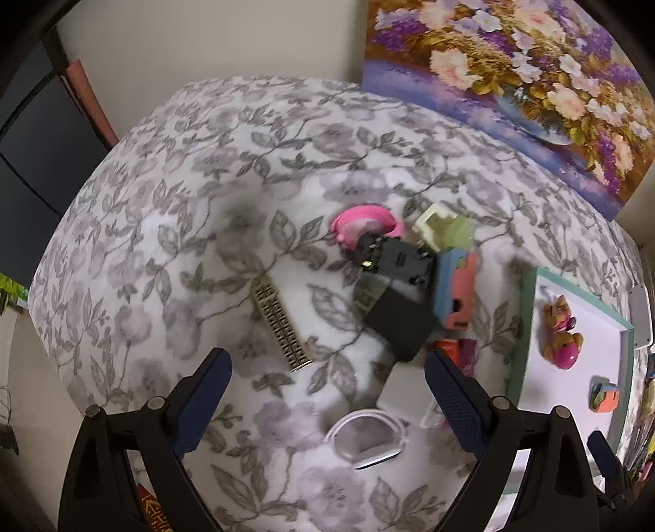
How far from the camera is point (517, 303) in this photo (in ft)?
0.704

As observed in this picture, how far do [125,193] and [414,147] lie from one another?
1.503 feet

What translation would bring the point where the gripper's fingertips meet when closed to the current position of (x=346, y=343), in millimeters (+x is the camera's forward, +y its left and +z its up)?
(80, -17, -19)

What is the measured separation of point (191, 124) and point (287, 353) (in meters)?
0.443

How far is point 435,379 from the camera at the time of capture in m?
0.100

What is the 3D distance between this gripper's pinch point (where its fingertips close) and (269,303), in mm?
96

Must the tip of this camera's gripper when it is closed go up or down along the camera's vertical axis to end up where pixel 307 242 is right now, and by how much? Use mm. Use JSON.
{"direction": "up", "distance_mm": 73}

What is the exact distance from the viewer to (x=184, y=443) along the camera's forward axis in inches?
2.37

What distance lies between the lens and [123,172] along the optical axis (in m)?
0.322

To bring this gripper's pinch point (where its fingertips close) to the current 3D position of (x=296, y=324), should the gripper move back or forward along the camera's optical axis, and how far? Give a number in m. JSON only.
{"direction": "forward", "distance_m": 0.088}

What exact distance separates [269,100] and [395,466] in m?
0.550

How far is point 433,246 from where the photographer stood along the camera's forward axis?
210 millimetres

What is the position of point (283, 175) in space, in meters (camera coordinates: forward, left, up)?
(0.283, 0.052, 0.128)

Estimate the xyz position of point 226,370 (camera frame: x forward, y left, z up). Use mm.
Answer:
(107, 47, -42)

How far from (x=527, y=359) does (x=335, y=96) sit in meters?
0.468

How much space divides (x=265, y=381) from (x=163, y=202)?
0.270 meters

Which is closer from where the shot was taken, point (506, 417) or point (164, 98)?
point (506, 417)

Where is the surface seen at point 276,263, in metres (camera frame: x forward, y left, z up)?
(0.240, 0.049, 0.017)

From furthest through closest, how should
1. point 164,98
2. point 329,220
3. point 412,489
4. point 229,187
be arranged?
point 164,98
point 229,187
point 329,220
point 412,489

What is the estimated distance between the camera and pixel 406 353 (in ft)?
0.593

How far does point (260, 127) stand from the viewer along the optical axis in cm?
32.7

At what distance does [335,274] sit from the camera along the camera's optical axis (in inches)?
9.22

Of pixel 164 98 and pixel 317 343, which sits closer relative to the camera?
pixel 317 343

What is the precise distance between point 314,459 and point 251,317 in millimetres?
139

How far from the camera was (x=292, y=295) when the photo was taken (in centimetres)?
22.8

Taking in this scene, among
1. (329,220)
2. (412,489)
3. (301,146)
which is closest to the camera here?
(412,489)

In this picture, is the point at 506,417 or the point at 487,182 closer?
the point at 506,417
